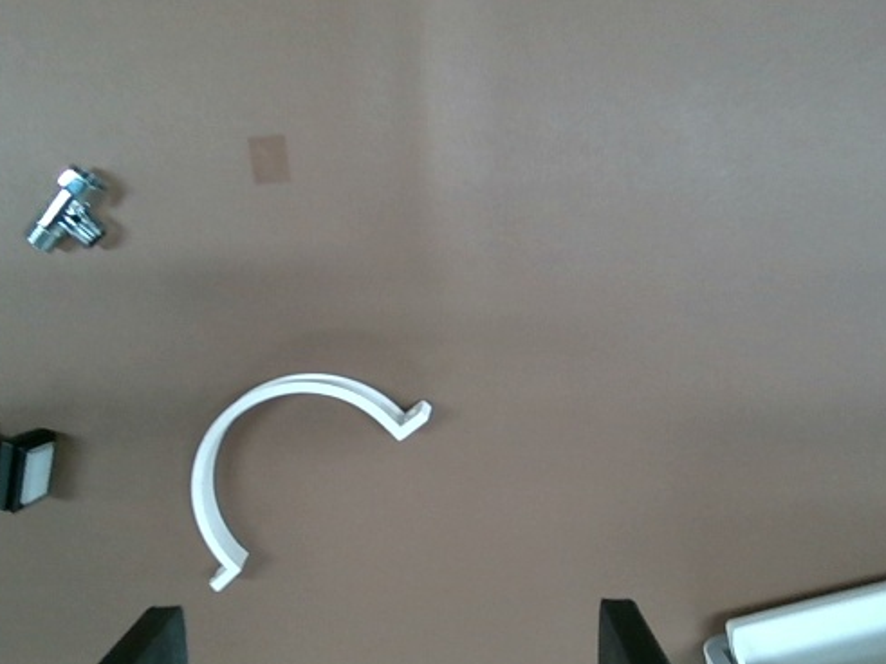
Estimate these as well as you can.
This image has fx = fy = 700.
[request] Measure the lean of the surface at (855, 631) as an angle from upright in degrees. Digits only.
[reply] 89
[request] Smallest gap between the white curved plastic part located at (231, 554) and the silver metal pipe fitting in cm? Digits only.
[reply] 13.5
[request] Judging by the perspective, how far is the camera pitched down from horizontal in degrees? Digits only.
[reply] 79
